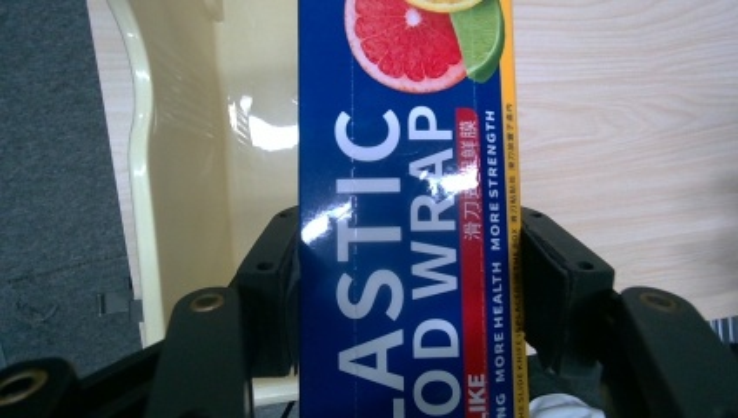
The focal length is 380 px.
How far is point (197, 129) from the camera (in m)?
0.282
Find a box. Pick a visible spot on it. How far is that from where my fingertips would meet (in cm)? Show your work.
Where the fingertips would meet: pixel (401, 234), depth ≈ 11.4 cm
Box: pixel (404, 209), depth ≈ 8.5 cm
Ahead = object depth − fingertip depth = 8.5 − 11.4 = -2.9 cm
Right of the fingertips ≈ -0.2 cm
Down from the fingertips ≈ -0.7 cm
Straight-line distance = √(ahead² + right² + down²) = √((-2.9)² + (-0.2)² + (-0.7)²) = 3.0 cm
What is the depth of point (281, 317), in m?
0.072
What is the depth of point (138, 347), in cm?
100.7
